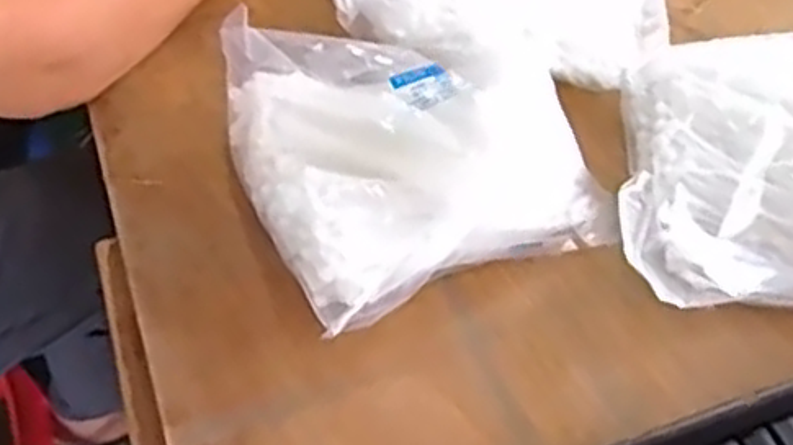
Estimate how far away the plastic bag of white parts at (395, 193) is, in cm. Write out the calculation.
Opposite edges: (236, 175), (592, 175)
Physical size ~ 20.2 cm
Apparent size = 592 - 236 = 356 px
Focal length ~ 1000 px
Distance from the camera = focal length * physical size / apparent size = 1000 * 20.2 / 356 = 56.7 cm
